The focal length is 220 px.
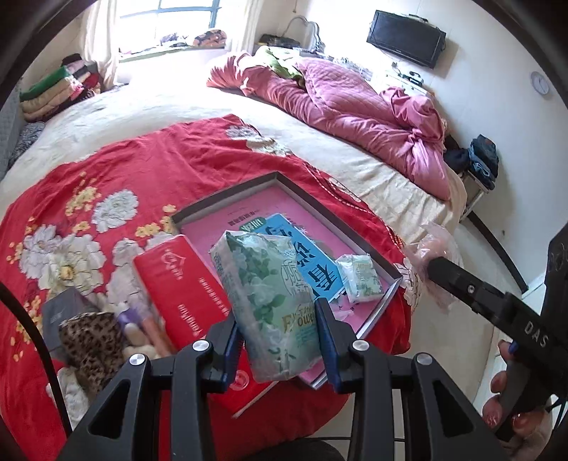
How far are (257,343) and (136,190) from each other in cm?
42.0

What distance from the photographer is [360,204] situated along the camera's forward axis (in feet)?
1.415

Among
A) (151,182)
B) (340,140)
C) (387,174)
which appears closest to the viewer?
(151,182)

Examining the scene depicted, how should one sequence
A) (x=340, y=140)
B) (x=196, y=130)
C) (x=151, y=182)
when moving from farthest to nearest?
(x=340, y=140), (x=196, y=130), (x=151, y=182)

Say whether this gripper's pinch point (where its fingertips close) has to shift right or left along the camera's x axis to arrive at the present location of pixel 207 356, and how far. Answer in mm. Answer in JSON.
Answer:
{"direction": "left", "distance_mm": 29}

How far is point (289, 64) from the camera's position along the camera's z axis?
2.856 ft

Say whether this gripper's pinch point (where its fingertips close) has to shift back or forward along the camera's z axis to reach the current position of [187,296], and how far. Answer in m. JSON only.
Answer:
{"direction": "forward", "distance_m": 0.050}

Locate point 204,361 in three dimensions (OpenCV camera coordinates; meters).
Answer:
(-0.030, 0.044, 0.072)

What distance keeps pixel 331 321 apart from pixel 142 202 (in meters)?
0.392

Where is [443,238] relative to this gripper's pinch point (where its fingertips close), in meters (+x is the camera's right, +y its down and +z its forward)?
(0.126, -0.042, 0.005)

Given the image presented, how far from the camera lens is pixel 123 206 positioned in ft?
1.075

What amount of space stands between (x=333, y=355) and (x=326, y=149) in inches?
24.57

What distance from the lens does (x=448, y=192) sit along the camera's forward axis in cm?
56.5

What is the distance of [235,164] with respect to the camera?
43.5 centimetres

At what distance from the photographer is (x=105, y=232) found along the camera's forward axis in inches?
11.27

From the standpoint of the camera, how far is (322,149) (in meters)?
0.584

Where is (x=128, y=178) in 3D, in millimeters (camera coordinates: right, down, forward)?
(-335, -151, 372)

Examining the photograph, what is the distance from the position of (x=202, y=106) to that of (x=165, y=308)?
811mm

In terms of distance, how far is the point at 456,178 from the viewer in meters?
0.803

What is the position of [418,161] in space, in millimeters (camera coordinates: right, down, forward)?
(453, -289, 580)

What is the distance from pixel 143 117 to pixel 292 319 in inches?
34.35

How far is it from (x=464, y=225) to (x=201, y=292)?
7.541 ft

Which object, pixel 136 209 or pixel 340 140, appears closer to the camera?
pixel 136 209

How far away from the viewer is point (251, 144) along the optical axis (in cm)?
51.2

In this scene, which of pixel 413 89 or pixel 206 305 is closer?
pixel 206 305

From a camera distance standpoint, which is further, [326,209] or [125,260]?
[326,209]

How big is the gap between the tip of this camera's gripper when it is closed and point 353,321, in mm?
194
